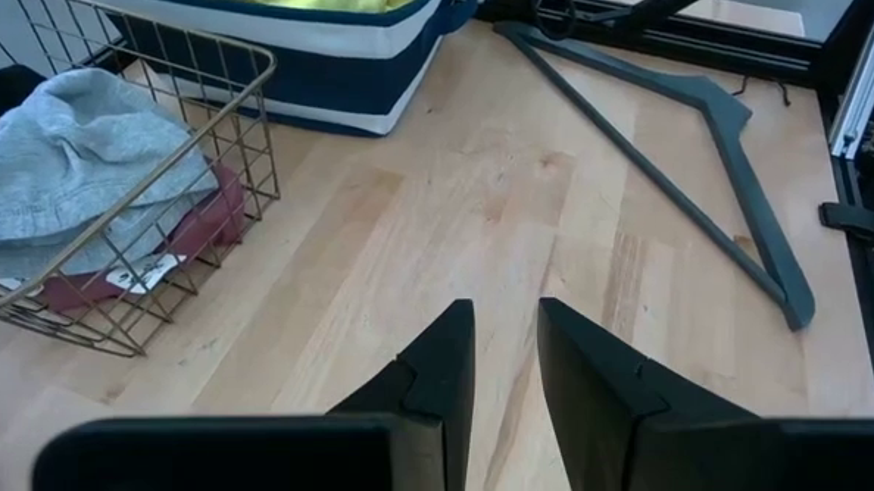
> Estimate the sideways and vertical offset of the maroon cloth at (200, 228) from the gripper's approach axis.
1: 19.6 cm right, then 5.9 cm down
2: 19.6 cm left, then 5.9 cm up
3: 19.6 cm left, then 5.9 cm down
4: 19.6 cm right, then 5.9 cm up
3: 19.6 cm left, then 5.9 cm down
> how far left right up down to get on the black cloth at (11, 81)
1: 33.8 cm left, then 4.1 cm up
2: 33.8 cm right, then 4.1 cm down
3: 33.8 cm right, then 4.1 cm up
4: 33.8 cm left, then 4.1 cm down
1: 33.8 cm left, then 4.1 cm up
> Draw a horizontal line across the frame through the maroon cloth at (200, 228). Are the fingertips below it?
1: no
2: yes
2: yes
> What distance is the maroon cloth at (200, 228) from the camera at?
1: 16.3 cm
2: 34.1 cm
2: 34.1 cm
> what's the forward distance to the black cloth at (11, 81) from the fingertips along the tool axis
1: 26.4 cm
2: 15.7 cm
1: 26.4 cm
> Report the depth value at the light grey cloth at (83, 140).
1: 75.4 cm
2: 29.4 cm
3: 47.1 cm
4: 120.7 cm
2: 29.4 cm
